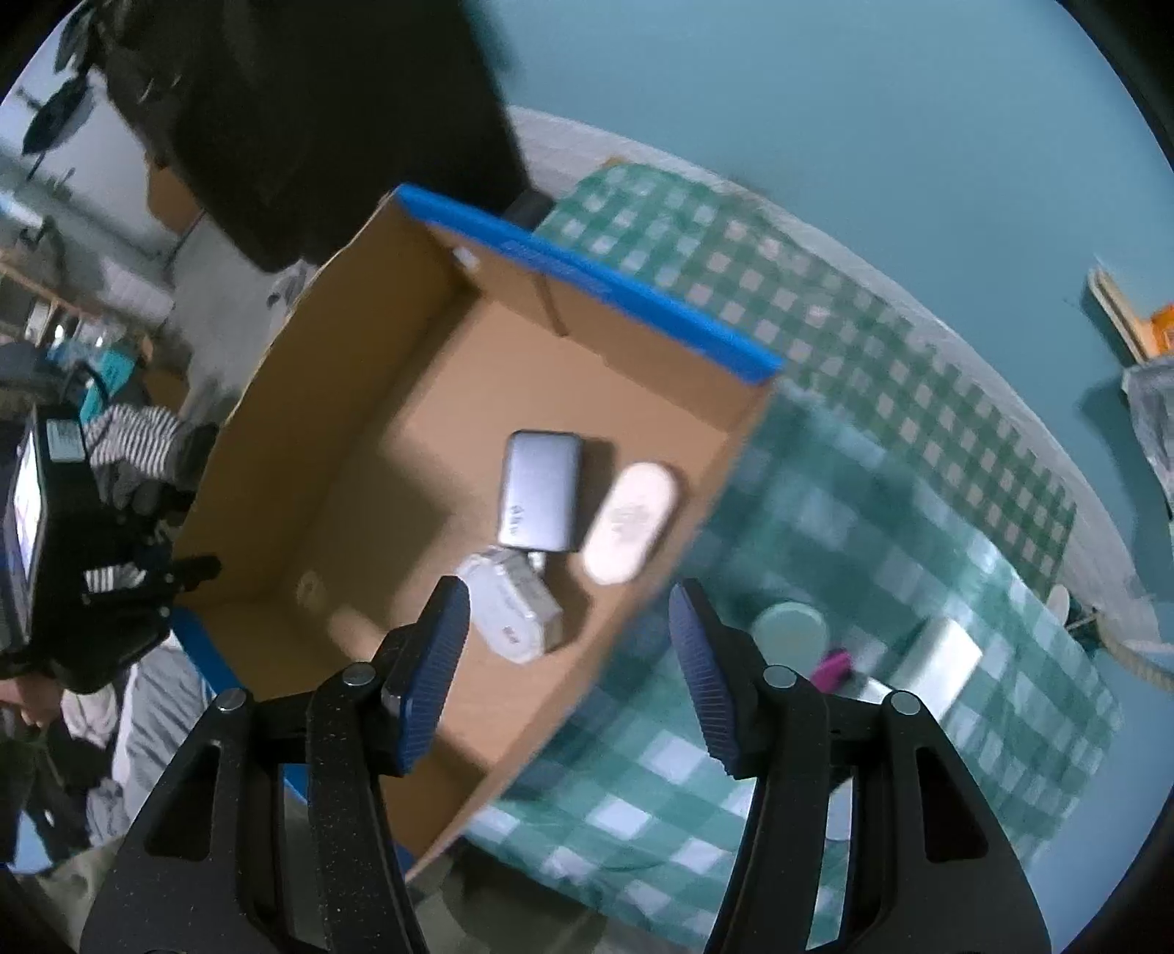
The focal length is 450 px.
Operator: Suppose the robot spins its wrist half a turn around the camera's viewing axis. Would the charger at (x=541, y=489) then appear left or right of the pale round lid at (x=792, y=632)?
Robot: right
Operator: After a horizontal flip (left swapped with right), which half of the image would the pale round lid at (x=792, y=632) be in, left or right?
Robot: left
